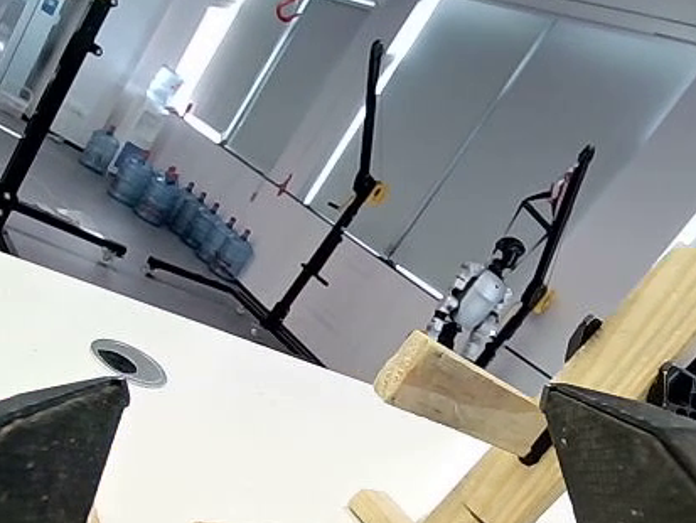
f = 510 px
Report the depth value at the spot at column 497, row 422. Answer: 22.2 cm
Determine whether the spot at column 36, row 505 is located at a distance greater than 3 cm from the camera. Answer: yep
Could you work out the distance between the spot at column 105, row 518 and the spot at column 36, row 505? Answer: 19.8 cm
